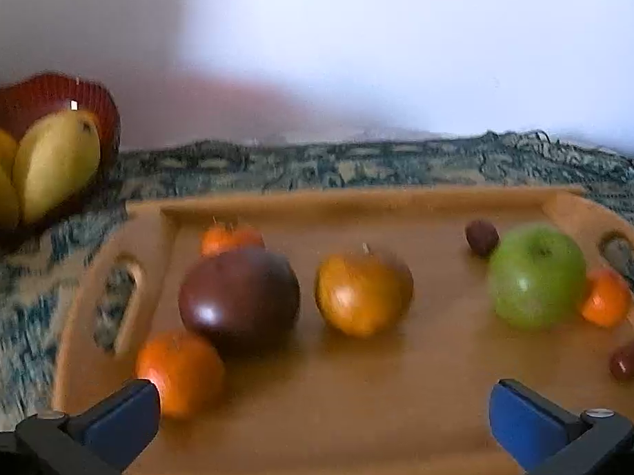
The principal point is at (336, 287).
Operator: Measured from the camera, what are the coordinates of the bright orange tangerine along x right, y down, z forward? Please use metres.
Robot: -0.066, 0.052, 0.224
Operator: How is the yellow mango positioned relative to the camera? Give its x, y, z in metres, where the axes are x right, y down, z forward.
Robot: -0.233, -0.080, 0.393
